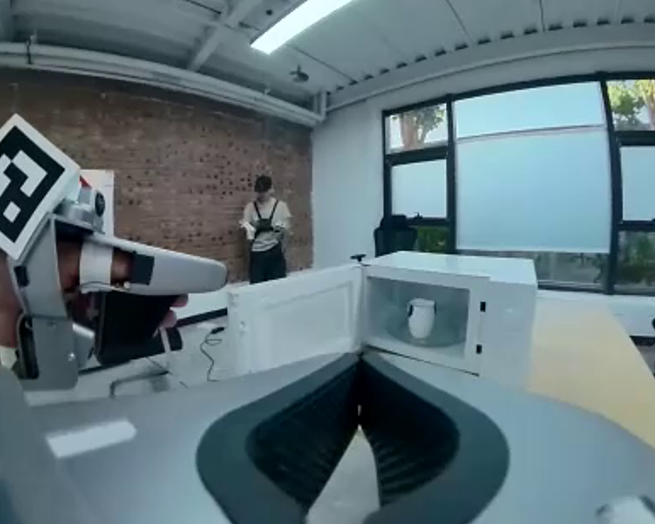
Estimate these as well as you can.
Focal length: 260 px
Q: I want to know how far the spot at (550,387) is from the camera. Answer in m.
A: ~0.47m
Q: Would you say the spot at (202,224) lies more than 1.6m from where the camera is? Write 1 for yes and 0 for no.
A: 1
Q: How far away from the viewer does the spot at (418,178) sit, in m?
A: ~2.77m
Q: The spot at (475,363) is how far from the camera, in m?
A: ~0.48m
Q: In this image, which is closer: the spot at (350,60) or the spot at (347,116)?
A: The spot at (350,60)
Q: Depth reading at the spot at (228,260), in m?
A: ~2.99m
